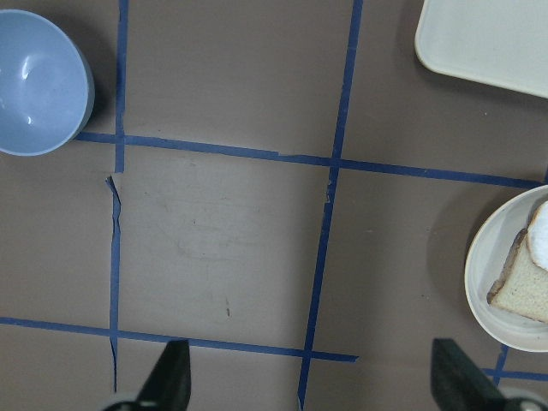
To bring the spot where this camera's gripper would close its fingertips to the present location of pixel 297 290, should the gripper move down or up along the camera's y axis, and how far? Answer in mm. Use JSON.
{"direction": "down", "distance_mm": 43}

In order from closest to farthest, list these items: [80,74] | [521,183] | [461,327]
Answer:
1. [80,74]
2. [521,183]
3. [461,327]

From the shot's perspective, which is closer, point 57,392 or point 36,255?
point 36,255

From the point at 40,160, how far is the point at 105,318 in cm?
20.2

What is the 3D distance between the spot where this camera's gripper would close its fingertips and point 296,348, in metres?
0.353

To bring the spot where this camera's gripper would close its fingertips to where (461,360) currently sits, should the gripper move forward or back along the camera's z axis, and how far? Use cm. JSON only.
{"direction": "back", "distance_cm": 3.4}

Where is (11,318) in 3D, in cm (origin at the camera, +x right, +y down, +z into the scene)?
(-32.6, 13.8, 48.7)

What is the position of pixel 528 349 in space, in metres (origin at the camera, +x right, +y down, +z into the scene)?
(0.295, 0.167, 0.462)

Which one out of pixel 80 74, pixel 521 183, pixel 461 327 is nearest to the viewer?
pixel 80 74

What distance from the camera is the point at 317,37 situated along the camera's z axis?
416 millimetres

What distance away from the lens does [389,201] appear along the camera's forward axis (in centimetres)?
45.2

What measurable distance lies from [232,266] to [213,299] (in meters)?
0.048

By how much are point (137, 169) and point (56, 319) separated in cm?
21.7

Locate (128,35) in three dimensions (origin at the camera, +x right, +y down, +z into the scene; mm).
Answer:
(-155, -181, 417)

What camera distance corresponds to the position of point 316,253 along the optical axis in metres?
0.466

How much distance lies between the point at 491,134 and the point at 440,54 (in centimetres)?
10.4

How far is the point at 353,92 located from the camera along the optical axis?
0.427 metres

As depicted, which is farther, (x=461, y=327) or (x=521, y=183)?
(x=461, y=327)

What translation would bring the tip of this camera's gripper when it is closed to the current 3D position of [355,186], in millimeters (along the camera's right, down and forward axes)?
(77, -81, 288)

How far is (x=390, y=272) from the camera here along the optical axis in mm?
470

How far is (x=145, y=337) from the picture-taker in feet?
1.611

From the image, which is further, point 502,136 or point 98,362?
point 98,362

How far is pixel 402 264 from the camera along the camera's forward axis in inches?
18.41

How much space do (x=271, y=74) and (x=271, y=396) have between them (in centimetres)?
39.3

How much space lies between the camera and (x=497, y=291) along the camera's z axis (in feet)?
1.493

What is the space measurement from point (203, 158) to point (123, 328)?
0.234 m

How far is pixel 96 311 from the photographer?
0.484 m
